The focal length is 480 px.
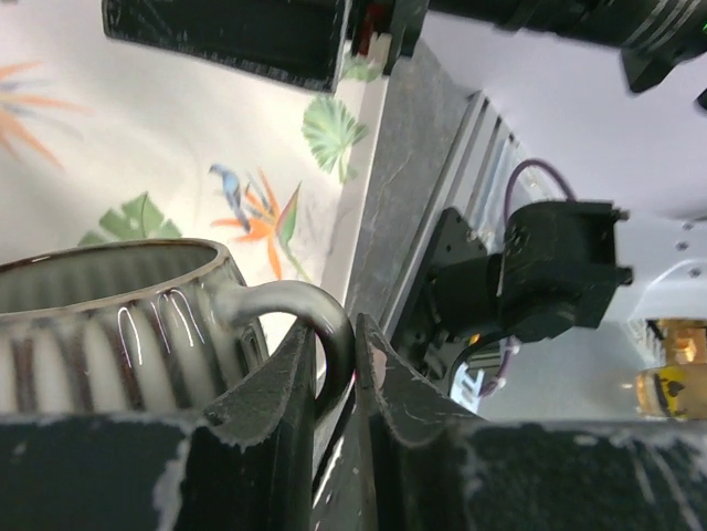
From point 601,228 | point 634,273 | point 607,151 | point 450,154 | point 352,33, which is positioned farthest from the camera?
point 607,151

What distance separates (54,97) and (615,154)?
1.951 feet

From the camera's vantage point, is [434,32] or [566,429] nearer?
[566,429]

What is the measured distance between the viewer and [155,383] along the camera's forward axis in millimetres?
113

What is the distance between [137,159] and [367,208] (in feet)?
0.611

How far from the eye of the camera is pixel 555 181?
2.065 ft

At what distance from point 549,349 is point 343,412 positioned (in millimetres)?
317

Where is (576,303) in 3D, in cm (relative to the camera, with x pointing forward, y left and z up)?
(31.2, -14.4, -2.5)

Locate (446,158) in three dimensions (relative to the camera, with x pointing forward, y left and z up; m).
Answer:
(0.498, -0.096, 0.110)

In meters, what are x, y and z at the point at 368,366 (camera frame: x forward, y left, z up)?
(0.101, -0.003, -0.021)

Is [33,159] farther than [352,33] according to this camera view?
Yes

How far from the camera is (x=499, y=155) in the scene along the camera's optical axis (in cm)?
58.2

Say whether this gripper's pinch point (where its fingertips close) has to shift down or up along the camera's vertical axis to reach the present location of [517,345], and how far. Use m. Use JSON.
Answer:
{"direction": "down", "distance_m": 0.061}

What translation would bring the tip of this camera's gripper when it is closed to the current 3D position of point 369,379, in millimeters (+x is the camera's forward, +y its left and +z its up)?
(-54, -9, -4)

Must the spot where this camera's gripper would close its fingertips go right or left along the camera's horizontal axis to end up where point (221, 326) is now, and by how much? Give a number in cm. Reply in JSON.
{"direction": "left", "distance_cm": 3.0}

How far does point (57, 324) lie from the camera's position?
105mm

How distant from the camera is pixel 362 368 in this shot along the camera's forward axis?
102mm

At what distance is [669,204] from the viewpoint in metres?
0.616

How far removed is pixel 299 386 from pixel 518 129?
0.602m

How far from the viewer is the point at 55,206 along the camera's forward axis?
225mm

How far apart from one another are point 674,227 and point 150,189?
0.319 m

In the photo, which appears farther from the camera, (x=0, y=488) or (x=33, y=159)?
(x=33, y=159)

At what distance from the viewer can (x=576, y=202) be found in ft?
1.077

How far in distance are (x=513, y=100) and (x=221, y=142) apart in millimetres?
421

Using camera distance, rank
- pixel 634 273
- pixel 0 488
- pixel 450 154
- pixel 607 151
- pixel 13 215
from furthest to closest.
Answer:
pixel 607 151 > pixel 450 154 > pixel 634 273 > pixel 13 215 > pixel 0 488

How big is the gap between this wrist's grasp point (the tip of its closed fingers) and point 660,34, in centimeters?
15.1

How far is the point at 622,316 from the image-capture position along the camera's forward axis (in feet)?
1.034
